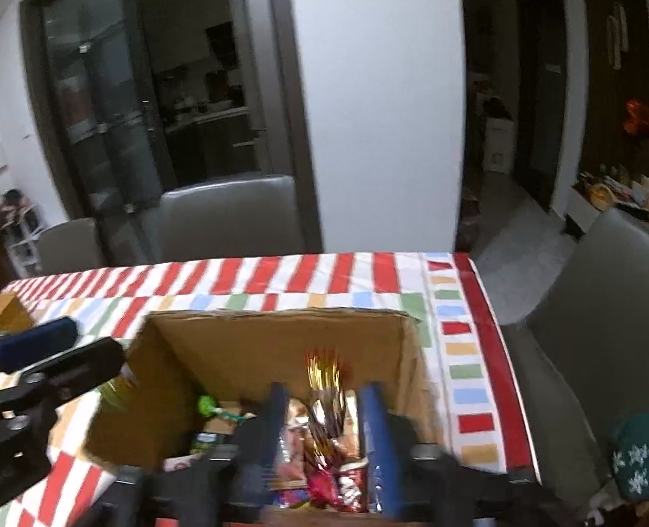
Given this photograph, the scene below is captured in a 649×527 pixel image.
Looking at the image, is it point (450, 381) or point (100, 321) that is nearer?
point (450, 381)

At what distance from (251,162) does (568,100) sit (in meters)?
3.020

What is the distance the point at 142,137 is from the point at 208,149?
199.5 centimetres

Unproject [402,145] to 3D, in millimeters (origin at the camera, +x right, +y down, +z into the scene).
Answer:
(299, -464, 1175)

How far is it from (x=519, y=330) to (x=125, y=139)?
1852 mm

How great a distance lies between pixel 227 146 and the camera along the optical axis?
126.50 inches

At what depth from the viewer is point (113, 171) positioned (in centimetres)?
148.2

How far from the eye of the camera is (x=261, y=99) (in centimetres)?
133.2

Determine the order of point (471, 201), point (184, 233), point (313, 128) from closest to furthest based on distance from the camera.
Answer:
point (184, 233)
point (313, 128)
point (471, 201)

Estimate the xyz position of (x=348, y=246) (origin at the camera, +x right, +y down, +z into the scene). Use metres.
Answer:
(0.107, -0.079, 1.471)

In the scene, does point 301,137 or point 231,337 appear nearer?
point 231,337

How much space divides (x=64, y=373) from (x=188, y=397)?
24.7 cm

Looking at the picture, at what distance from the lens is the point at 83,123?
51.59 inches

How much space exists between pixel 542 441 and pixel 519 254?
5.308ft

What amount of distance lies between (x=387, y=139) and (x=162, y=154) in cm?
105.7

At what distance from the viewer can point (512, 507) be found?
56 millimetres

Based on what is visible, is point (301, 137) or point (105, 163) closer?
point (301, 137)

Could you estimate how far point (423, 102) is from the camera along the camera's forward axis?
1062 mm

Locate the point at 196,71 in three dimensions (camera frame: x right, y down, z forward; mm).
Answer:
(-1432, -2240, 3023)

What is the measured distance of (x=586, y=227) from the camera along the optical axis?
157.1 cm

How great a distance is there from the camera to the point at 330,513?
0.123 m

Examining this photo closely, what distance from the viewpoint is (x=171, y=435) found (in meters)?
0.263

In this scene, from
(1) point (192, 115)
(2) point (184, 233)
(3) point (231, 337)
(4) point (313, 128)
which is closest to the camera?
(3) point (231, 337)
